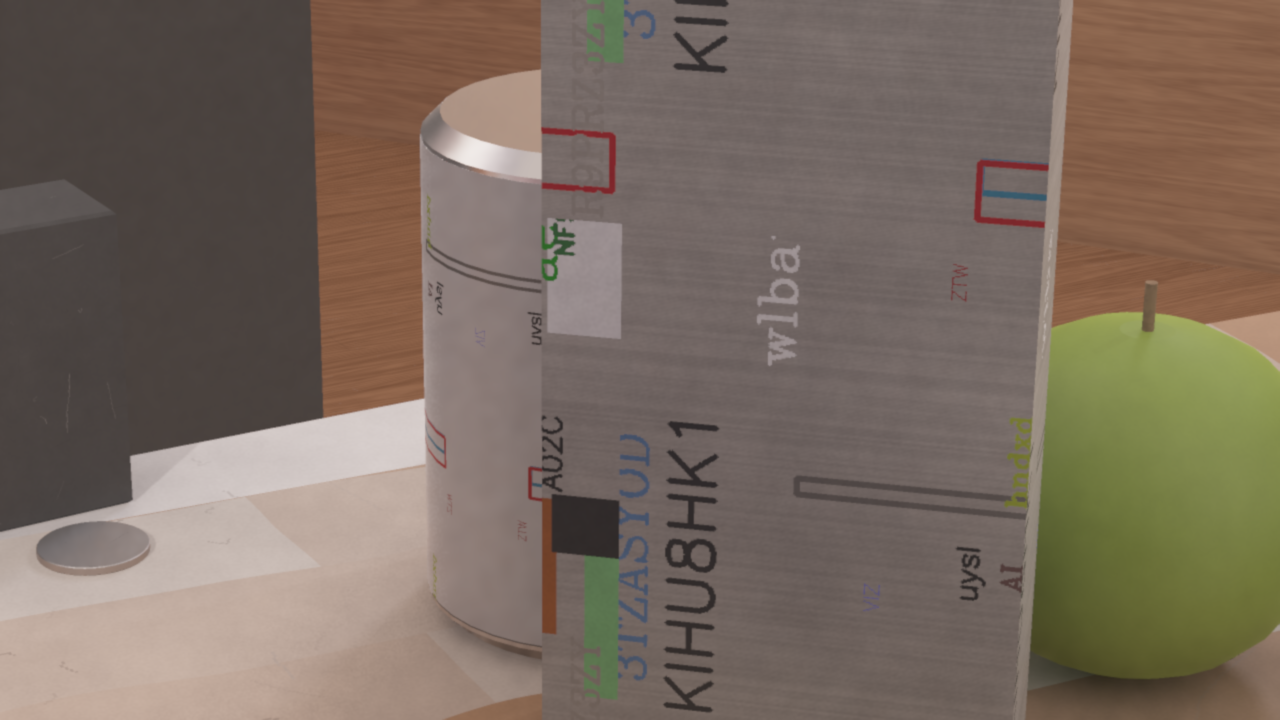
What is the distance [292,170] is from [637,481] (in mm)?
557

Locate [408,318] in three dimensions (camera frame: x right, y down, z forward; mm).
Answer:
(-247, -44, 3059)

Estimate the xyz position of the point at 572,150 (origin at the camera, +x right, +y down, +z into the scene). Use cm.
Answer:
(-1.2, -3.7, 50.2)

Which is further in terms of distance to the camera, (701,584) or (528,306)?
(528,306)

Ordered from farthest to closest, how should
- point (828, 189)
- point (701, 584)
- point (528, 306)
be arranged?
point (528, 306), point (701, 584), point (828, 189)

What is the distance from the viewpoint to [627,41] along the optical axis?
493mm

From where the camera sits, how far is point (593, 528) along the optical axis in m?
0.527

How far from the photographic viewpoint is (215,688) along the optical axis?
58.3 cm

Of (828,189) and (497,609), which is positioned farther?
(497,609)

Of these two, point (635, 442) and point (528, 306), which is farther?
point (528, 306)

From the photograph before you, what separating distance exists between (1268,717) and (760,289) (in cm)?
15.3

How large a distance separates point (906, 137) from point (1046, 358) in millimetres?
61

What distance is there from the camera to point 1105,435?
0.555 metres

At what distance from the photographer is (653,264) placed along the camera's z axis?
50.6 cm

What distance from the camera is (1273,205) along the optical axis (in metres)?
3.200

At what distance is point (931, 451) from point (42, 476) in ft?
0.784

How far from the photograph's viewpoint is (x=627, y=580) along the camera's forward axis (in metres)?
0.530

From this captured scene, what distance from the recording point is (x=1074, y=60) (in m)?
3.243

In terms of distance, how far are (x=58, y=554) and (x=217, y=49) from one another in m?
0.419

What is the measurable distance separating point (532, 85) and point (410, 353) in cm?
237.1

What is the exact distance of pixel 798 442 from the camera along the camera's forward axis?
1.681 ft

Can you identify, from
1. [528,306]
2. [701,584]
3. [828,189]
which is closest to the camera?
[828,189]

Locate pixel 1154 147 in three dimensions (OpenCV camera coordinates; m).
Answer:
(0.582, -0.240, 3.236)
